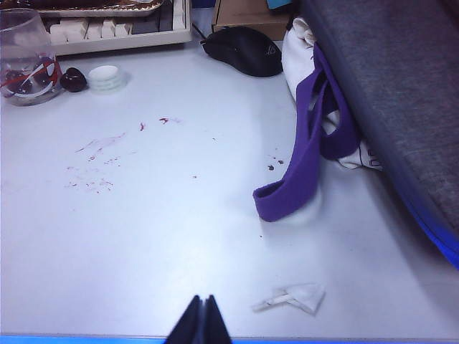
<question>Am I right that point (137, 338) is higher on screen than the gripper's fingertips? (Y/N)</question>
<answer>N</answer>
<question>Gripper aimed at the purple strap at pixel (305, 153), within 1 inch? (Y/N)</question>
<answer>N</answer>
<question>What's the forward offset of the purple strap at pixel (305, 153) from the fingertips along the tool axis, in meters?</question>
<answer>About 0.146 meters</answer>
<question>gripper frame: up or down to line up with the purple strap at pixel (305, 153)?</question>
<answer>Down</answer>
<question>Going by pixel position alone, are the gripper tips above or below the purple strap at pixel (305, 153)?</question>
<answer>Below</answer>
